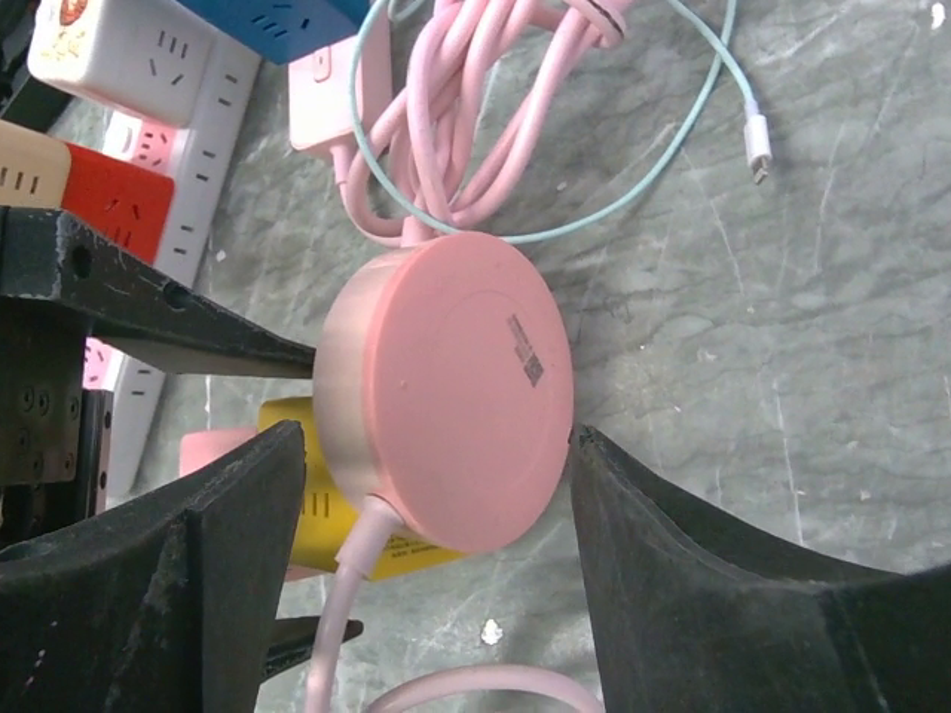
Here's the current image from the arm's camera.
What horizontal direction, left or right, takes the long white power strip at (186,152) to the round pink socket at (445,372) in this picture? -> Right
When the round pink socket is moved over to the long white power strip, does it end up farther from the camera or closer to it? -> Farther
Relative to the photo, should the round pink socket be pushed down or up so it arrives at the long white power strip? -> Up
